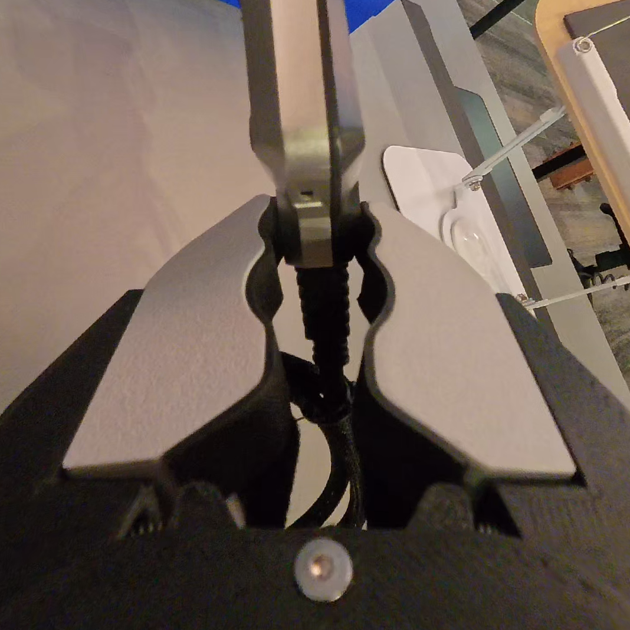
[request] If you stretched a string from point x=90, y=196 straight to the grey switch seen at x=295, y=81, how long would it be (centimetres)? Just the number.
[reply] 21.6
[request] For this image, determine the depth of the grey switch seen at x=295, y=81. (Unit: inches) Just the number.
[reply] 2.8
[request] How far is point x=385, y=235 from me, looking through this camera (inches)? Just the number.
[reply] 4.2
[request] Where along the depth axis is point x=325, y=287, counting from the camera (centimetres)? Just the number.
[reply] 12.1
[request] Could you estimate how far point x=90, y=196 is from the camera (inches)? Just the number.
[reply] 9.8
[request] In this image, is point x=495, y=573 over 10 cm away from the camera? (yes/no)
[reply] No
